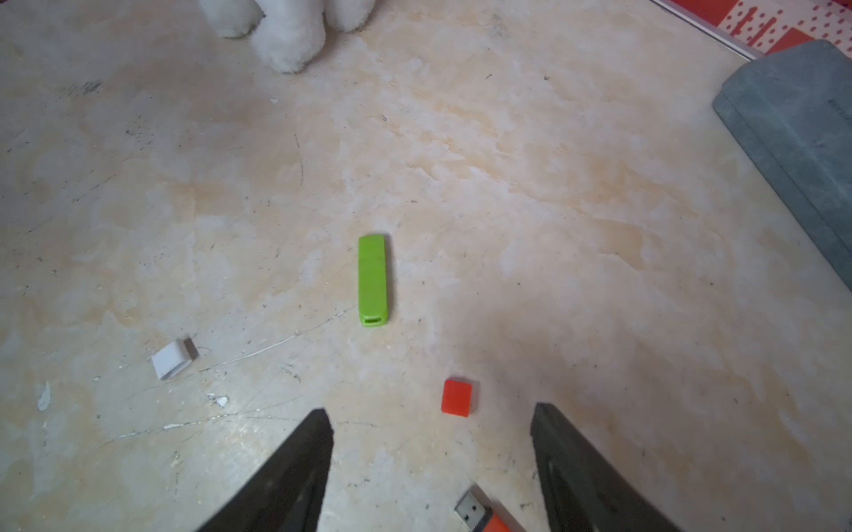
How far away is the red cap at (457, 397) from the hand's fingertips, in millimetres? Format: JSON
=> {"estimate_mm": 86}
